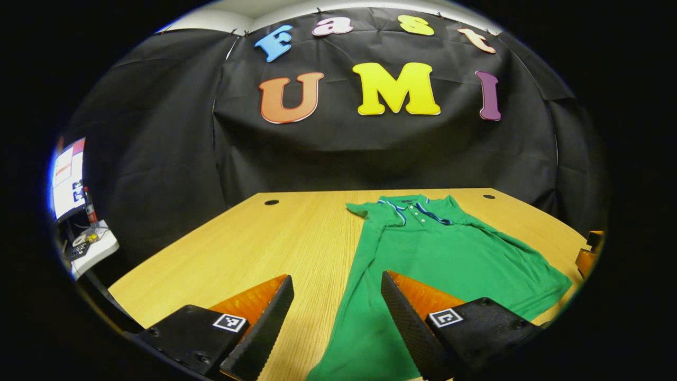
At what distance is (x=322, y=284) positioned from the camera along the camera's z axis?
22.6cm

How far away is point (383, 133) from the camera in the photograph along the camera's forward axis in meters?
0.61

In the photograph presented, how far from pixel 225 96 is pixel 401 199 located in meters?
0.96

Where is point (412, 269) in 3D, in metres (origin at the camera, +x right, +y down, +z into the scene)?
(0.123, 0.144, 0.237)

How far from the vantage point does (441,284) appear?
187 mm

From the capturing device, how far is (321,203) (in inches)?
22.13

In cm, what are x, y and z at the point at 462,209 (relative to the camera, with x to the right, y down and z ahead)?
(34.6, 5.2, 37.9)

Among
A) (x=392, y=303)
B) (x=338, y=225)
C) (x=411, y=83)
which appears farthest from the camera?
(x=411, y=83)

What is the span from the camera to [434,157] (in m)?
0.60

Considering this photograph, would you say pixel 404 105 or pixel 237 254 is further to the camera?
pixel 404 105

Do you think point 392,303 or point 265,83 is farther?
point 265,83

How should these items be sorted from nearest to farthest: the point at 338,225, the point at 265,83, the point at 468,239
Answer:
1. the point at 468,239
2. the point at 338,225
3. the point at 265,83

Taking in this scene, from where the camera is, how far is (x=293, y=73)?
57.6 centimetres

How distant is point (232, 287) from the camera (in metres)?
0.20

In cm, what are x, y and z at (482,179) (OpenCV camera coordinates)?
(69.0, -7.5, 59.4)

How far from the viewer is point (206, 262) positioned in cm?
24.4

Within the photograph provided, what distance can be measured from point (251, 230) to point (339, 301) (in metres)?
0.31

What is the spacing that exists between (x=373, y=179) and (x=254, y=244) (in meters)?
0.53

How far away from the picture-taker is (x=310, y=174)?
2.362 feet

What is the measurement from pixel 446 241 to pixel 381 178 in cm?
43.9

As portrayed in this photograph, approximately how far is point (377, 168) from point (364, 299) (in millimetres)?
570

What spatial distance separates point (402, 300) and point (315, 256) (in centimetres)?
23.3
